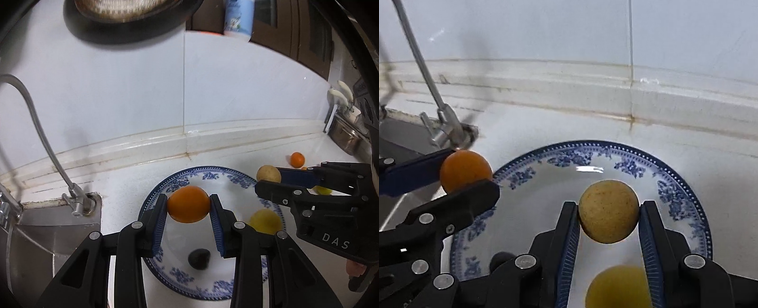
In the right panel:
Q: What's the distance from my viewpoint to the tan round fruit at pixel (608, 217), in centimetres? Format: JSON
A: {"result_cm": 10.7}
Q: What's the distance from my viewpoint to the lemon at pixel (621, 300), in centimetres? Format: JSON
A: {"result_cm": 14.7}
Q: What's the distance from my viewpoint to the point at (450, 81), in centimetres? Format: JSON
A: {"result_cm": 41.1}
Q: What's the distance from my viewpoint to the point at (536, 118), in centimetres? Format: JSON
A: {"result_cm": 35.1}
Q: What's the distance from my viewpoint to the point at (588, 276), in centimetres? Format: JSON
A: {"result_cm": 19.9}
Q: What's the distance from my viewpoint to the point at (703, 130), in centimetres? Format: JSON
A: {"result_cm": 28.5}
